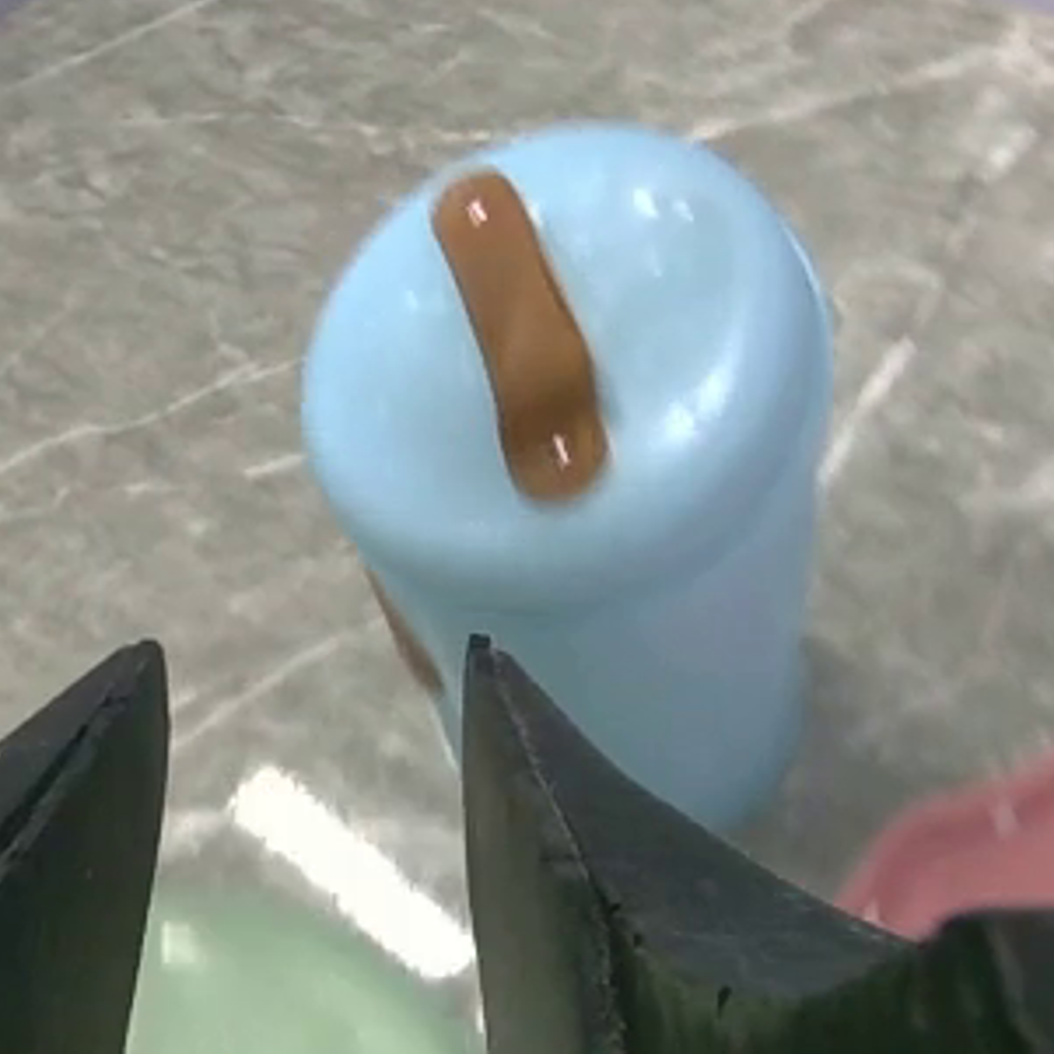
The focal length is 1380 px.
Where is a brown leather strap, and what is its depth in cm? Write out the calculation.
Pixel: (512, 295)
Endpoints: (481, 348), (572, 320)
Size in the image = √((572 − 481)² + (348 − 320)²) = 95 px
Real size ≈ 1.8 cm
Depth = focal length × real size / size in the image = 1380 × 1.8 / 95 = 26.1 cm
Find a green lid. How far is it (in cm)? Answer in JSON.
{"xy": [278, 1031], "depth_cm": 20.8}
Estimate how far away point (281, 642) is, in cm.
44.4
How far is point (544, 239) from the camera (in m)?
0.28
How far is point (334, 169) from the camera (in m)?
0.57
